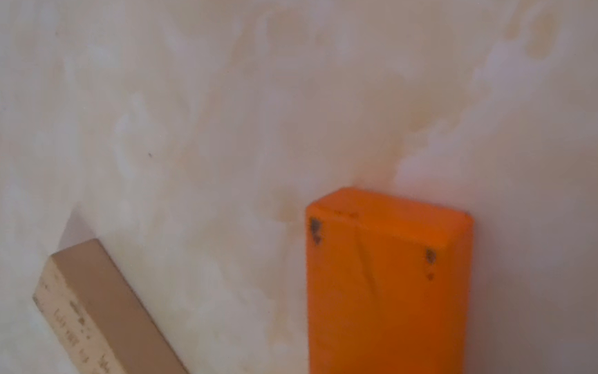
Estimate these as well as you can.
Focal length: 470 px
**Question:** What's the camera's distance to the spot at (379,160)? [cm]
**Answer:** It's 9.1 centimetres away.

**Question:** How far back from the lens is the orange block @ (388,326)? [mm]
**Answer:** Somewhere near 80 millimetres.

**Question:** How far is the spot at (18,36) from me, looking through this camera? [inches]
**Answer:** About 6.4 inches from the camera.

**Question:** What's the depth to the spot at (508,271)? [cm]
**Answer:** I'd estimate 8.0 centimetres.

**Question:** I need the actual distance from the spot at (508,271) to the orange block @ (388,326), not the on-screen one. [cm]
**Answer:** ~2.4 centimetres

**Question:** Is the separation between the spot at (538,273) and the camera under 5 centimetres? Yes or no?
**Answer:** no

